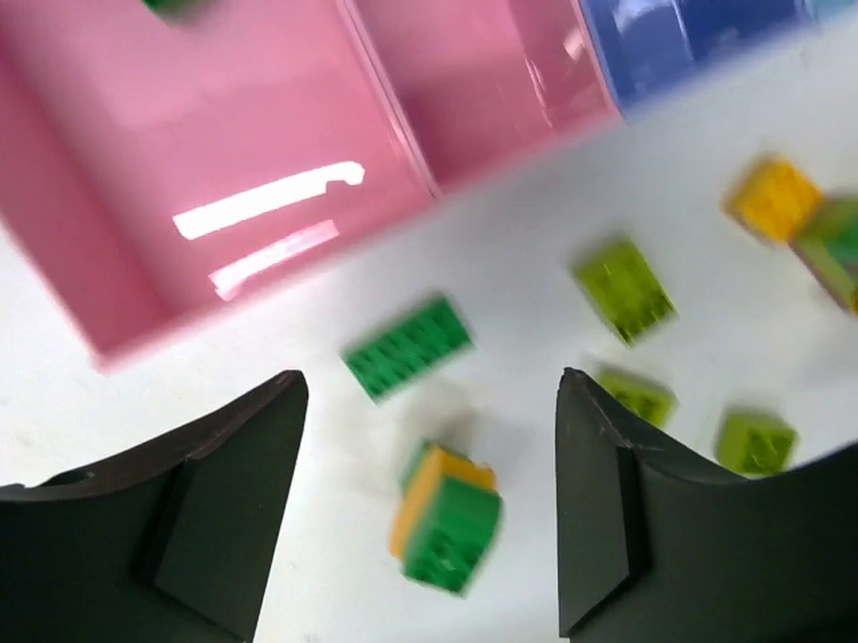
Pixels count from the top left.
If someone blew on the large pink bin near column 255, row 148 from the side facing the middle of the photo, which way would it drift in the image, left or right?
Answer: Left
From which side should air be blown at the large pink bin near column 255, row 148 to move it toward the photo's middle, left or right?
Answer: Left
